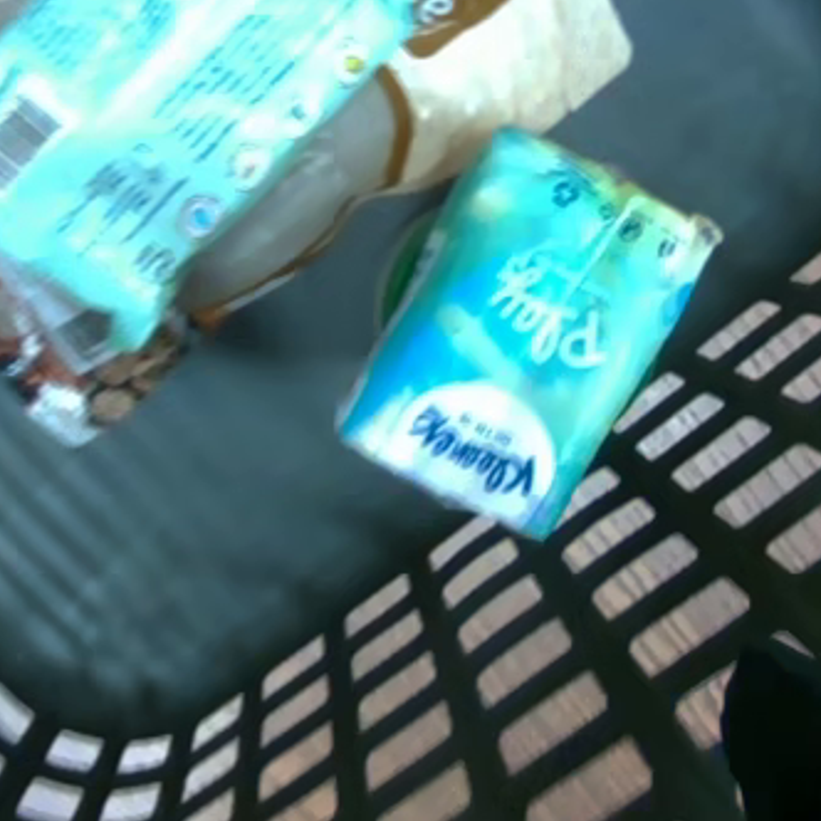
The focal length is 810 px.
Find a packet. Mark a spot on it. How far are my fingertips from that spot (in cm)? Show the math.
Where the fingertips would meet: at (327, 671), depth ≈ 9.5 cm
Packet: at (545, 300), depth ≈ 16.2 cm
Ahead = object depth - fingertip depth = 16.2 - 9.5 = 6.7 cm
Right of the fingertips ≈ 4.3 cm
Down from the fingertips ≈ -5.1 cm
Total distance = √(ahead² + right² + down²) = √(6.7² + 4.3² + (-5.1)²) = 9.5 cm
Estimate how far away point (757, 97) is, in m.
0.26
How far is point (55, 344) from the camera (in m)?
0.26
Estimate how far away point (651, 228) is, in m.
0.16
